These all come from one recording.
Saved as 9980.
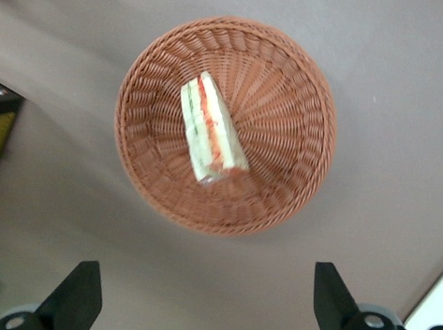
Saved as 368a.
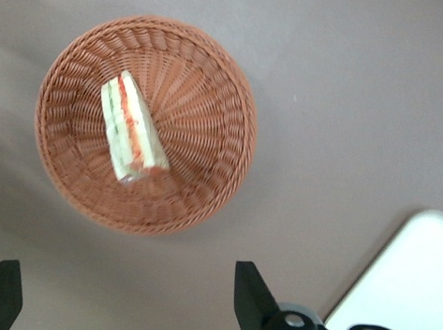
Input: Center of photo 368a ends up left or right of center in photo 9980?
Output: right
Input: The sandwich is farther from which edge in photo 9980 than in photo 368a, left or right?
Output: left
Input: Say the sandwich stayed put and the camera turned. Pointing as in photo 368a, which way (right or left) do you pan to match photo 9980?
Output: left
